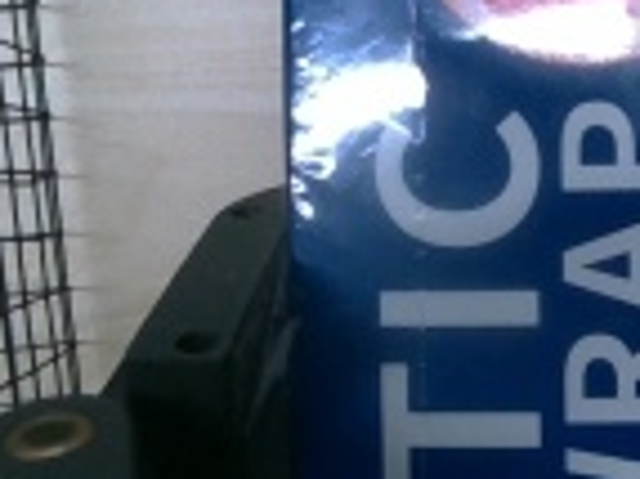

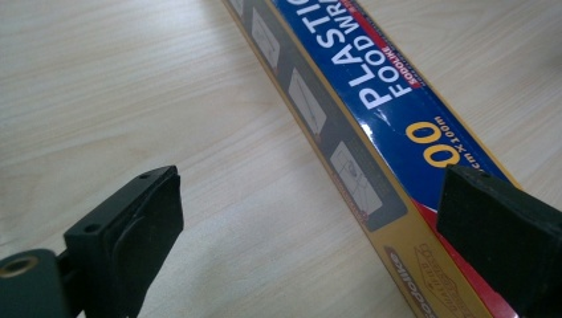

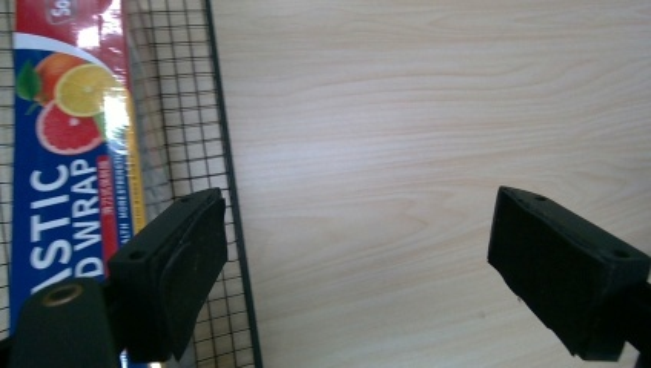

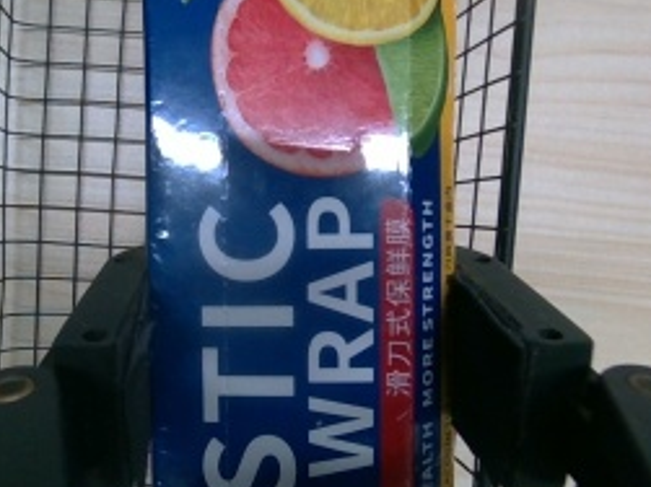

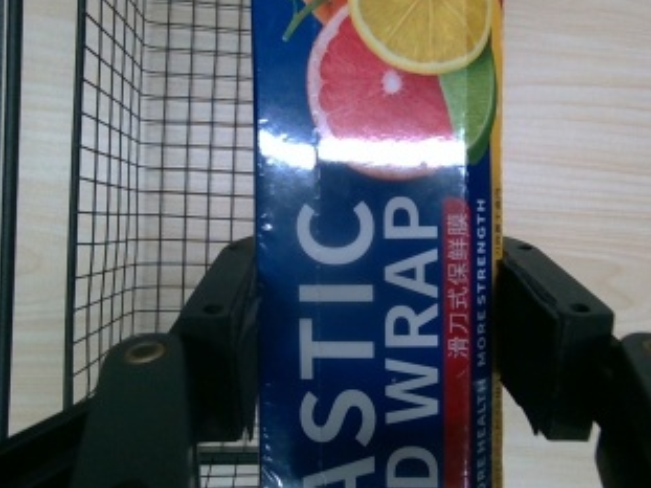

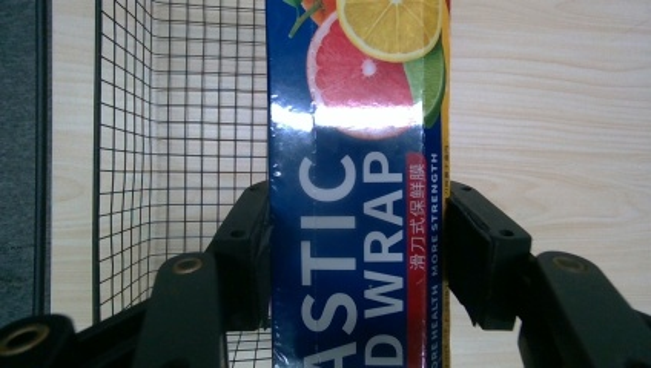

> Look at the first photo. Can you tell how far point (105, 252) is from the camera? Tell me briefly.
I'd estimate 0.236 metres.
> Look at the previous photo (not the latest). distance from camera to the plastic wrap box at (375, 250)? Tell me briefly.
The plastic wrap box at (375, 250) sits about 0.072 metres away.
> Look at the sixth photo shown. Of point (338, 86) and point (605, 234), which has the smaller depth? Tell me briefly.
Point (338, 86) is closer to the camera.
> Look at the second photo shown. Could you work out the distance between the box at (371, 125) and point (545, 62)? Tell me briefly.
Best guess: 0.243 metres.
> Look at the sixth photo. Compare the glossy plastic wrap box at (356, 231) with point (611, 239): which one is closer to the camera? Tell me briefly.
The closer one is the glossy plastic wrap box at (356, 231).
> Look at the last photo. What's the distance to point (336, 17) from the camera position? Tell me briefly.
0.072 metres.
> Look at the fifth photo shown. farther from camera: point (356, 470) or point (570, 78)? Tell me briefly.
My answer is point (570, 78).
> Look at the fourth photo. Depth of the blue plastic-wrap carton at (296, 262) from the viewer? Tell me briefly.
0.072 metres.
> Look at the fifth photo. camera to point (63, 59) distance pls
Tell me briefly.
0.245 metres from the camera.
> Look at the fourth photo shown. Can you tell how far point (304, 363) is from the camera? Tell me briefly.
Somewhere near 0.072 metres.
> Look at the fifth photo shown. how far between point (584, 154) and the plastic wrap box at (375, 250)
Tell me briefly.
That's roughly 0.257 metres.
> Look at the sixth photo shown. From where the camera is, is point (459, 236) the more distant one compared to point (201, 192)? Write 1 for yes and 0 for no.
0
